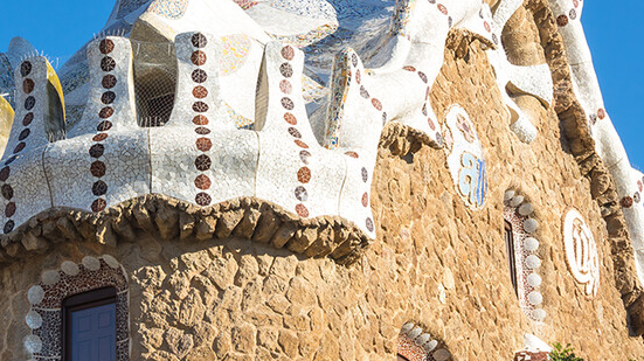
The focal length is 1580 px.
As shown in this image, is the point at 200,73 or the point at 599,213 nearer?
the point at 200,73

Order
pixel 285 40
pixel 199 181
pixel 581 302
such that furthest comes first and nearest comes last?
pixel 581 302, pixel 285 40, pixel 199 181

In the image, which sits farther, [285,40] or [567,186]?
[567,186]

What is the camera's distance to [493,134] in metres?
12.1

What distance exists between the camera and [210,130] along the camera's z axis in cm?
877

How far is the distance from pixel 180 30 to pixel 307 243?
5.11ft

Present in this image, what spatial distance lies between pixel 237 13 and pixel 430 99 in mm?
1760

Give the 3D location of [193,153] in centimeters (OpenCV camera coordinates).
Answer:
(-71, -15, 871)

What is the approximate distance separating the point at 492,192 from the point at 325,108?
2645 mm

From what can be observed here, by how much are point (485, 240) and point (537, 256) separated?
1.17m

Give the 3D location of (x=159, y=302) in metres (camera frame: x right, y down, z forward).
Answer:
(-0.89, 0.67, 8.62)

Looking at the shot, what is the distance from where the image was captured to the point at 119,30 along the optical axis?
466 inches

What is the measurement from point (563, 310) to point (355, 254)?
12.2 ft

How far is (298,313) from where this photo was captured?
344 inches

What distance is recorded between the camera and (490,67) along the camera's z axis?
12.3 m

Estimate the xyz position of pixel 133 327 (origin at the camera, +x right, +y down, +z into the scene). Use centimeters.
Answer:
(-103, 81, 861)

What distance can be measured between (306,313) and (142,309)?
0.92 m

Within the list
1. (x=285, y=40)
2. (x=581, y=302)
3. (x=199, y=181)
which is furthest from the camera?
(x=581, y=302)

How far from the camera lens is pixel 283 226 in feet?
28.8

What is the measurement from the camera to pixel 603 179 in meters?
14.1

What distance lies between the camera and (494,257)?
11.4m

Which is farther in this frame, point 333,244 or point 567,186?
point 567,186

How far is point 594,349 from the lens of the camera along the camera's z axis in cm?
1292
